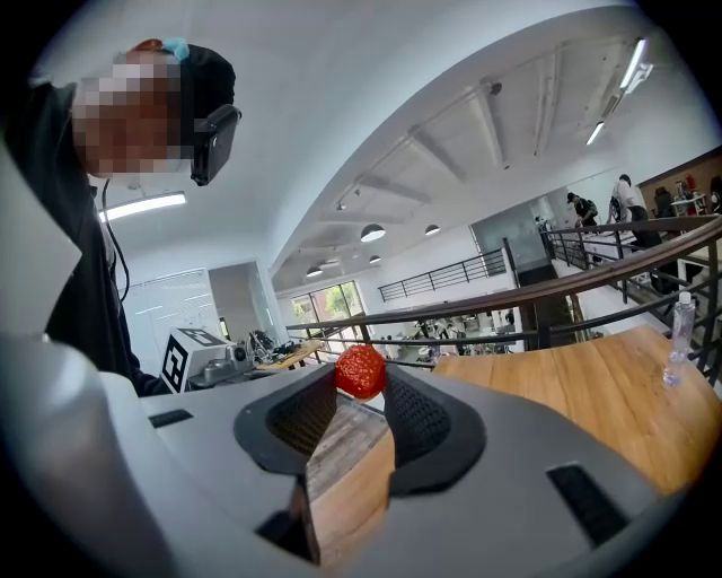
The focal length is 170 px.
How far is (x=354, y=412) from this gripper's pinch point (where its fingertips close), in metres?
1.876

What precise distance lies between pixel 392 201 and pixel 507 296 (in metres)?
4.552

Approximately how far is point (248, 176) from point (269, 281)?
67.92 inches

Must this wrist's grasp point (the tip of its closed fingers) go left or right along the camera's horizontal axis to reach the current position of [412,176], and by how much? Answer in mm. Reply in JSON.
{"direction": "right", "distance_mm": 1301}

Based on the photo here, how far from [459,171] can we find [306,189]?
14.922ft

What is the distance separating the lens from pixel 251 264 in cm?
274.9

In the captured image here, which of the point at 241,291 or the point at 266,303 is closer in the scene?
the point at 266,303

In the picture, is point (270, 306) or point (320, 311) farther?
point (320, 311)

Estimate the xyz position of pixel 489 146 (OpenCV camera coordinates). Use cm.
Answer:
(301.6, -325.1, 275.2)

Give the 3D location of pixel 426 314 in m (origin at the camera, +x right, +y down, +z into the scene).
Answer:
(0.391, 0.169, 0.950)

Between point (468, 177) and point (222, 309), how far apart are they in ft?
26.763

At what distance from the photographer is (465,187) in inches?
172.56

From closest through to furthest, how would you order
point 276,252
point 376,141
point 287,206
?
point 376,141, point 287,206, point 276,252

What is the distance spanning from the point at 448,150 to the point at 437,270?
373.0cm

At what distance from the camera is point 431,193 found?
4.740 meters

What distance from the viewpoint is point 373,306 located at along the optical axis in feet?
24.216

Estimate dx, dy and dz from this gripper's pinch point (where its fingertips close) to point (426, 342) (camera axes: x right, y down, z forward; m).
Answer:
(0.434, 0.312, 0.911)

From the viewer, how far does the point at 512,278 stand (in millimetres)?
3343

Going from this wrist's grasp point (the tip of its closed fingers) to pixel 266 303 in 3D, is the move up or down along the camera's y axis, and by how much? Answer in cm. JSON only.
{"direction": "down", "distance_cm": 24.7}

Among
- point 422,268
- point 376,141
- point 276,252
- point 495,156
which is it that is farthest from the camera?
point 422,268

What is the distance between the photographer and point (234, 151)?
155.7 cm

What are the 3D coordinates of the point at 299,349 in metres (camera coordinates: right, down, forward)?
(-0.709, 0.753, 1.880)

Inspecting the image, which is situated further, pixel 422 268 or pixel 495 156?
pixel 422 268

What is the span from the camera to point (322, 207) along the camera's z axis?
1499mm

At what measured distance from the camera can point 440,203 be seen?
5.044 metres

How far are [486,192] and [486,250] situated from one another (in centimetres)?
175.5

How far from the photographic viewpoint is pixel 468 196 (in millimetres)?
4404
